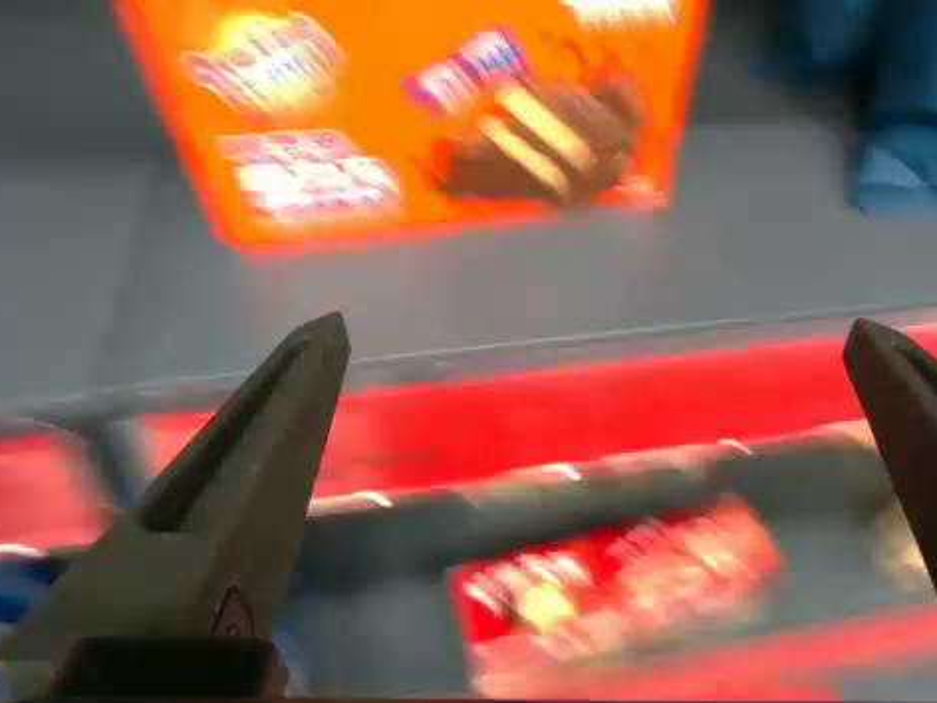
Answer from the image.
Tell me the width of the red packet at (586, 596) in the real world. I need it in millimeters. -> 96 mm.
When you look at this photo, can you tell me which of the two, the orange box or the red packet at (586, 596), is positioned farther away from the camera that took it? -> The red packet.
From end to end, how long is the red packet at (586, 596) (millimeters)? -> 272 mm.
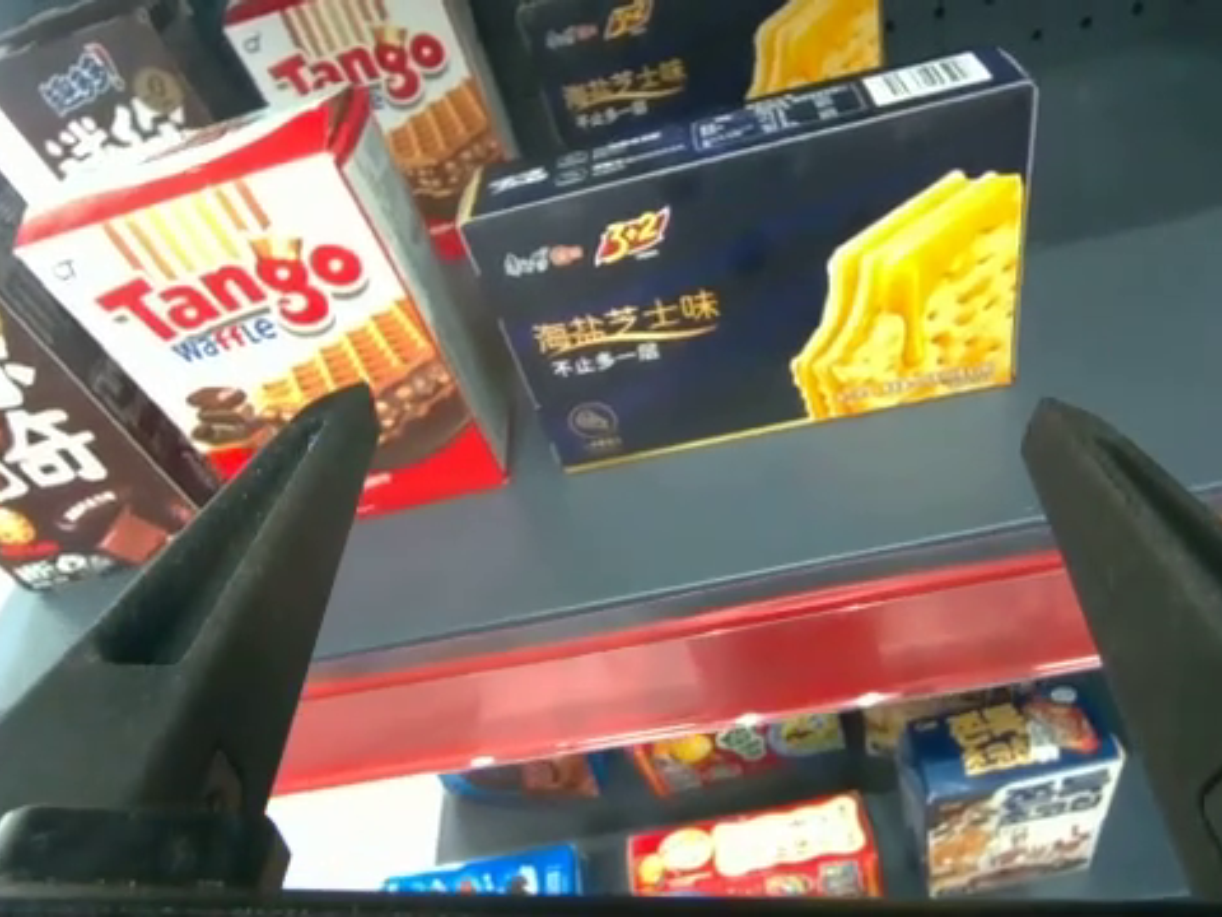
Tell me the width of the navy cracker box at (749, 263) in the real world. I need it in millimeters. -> 105 mm.
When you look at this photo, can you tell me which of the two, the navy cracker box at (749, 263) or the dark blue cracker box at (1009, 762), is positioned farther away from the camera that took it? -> The dark blue cracker box.
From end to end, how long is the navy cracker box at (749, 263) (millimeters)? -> 160 mm.
